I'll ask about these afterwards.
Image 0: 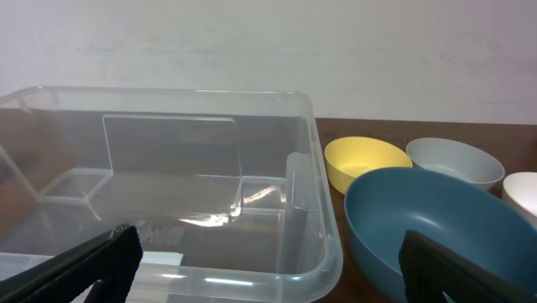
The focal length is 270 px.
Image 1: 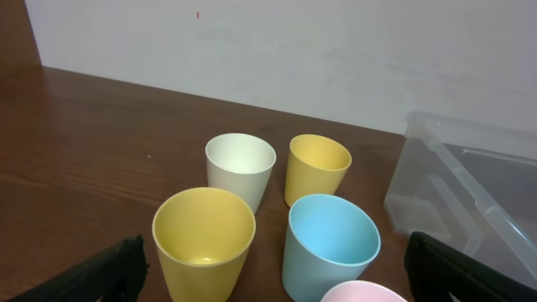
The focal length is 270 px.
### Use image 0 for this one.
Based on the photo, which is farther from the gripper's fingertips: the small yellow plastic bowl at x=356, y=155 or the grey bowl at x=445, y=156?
grey bowl

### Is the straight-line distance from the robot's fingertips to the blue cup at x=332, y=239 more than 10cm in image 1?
yes

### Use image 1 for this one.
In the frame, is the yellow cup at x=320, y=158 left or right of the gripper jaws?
right

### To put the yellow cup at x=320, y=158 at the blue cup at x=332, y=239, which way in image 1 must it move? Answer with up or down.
down

